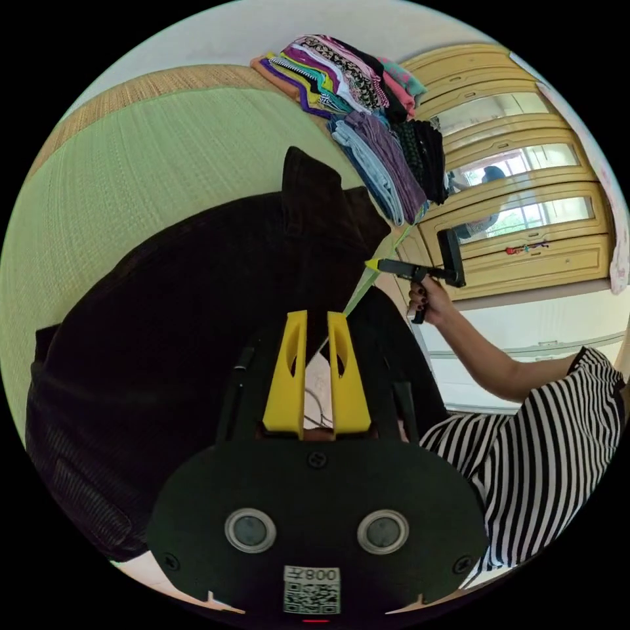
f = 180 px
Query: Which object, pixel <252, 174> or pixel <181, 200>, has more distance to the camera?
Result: Pixel <252, 174>
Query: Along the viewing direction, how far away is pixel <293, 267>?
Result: About 30.7 cm
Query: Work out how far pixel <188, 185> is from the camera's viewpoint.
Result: About 21.1 cm
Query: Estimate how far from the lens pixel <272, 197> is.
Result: About 27.5 cm
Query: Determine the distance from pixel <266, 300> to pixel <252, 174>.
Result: About 26.2 cm
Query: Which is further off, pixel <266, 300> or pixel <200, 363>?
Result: Pixel <266, 300>
